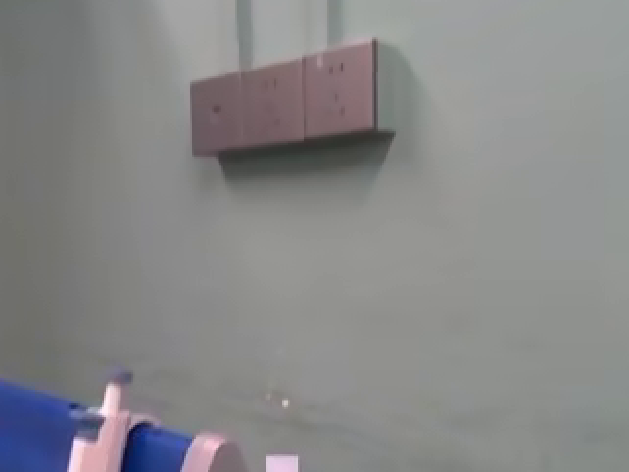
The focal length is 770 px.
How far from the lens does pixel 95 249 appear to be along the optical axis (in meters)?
1.106

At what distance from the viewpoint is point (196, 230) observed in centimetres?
96.6

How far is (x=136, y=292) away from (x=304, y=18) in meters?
0.432

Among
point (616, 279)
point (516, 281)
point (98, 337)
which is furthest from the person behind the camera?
point (98, 337)

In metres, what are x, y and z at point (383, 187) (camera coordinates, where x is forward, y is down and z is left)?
(0.794, -0.048, -0.067)

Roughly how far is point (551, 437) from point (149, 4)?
726mm

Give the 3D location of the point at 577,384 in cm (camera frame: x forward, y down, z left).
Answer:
(66.8, 12.7, -22.1)

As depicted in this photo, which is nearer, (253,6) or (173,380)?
(253,6)

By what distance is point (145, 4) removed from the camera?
40.58 inches

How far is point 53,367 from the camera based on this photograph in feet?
3.870

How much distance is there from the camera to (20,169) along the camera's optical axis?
1234mm

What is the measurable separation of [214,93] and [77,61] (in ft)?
1.145

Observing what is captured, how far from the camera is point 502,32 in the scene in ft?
2.356

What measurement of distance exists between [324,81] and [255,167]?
0.156 meters

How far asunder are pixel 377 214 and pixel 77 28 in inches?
23.66

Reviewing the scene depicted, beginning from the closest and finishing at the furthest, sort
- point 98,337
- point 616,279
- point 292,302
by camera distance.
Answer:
1. point 616,279
2. point 292,302
3. point 98,337

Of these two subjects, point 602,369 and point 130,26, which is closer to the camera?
point 602,369

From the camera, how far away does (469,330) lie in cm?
73.2

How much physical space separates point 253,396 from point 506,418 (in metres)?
0.315

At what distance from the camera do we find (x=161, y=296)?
1008 millimetres

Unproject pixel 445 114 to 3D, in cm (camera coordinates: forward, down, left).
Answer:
(75.1, -11.2, -12.1)

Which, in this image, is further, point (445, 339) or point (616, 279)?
point (445, 339)

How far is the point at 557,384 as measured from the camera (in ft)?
2.228
